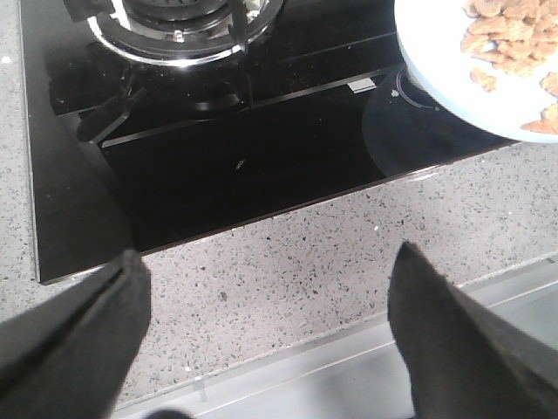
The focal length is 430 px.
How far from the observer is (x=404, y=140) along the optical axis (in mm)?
327

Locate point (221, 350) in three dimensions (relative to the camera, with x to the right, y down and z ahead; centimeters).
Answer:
(-3.5, 9.6, 25.7)

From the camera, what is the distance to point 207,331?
26.2 cm

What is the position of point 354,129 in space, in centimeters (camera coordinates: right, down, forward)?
(5.8, -4.7, 33.2)

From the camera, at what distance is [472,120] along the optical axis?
273 mm

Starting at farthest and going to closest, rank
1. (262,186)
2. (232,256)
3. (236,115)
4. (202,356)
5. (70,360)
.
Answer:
(236,115) → (262,186) → (232,256) → (202,356) → (70,360)

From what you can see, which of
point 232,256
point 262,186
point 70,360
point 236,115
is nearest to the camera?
point 70,360

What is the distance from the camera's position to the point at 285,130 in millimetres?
332

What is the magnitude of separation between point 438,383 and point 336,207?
0.713 ft

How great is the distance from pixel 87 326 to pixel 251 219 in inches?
8.62

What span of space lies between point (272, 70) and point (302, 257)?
16.6cm

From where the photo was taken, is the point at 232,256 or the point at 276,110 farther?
the point at 276,110

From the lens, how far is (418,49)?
290 mm

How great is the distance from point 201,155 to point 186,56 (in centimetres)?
9.4

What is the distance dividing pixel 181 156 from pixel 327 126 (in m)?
0.114

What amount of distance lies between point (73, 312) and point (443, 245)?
26.0 centimetres

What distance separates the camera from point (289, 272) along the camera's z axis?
0.281 m

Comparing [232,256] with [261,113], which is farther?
[261,113]

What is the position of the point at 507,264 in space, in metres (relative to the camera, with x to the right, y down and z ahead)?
(0.150, 0.049, 0.284)

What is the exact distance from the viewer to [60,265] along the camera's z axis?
28.1 centimetres

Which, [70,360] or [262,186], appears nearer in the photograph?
[70,360]

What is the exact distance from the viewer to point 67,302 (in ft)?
0.263

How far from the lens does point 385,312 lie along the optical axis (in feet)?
0.880
